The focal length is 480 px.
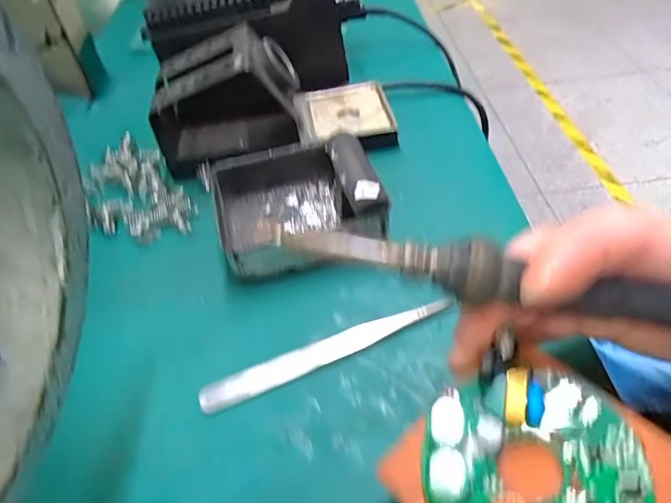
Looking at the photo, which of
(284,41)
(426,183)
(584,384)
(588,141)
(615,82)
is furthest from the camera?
(615,82)

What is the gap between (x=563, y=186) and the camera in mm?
1358

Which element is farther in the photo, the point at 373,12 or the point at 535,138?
the point at 535,138

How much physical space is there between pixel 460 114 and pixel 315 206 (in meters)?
0.167

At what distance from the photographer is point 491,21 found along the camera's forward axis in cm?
206.2

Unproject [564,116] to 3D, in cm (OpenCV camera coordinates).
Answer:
(76.0, -44.8, 159.6)

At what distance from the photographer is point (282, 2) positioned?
13.55 inches

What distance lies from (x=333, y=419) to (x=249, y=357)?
0.164 ft

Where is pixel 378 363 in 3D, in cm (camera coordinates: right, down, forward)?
(2.0, 5.3, 22.6)

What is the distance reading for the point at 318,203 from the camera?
0.999 feet

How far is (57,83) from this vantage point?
1.280ft

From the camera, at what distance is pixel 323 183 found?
313 mm

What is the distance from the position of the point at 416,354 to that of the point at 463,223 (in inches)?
9.58

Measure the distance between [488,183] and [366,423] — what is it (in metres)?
0.287

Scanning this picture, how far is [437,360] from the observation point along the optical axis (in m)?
0.223

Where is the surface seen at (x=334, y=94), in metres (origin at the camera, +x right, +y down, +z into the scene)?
(-0.001, -0.123, 0.377)

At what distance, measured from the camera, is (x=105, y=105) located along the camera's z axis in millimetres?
405

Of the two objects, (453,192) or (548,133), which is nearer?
(453,192)

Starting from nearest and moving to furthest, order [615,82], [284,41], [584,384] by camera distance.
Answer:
[584,384], [284,41], [615,82]

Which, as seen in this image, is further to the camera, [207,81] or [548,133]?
[548,133]

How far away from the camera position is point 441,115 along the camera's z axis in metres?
0.390

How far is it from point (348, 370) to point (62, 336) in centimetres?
11.9

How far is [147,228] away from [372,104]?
18.5 cm
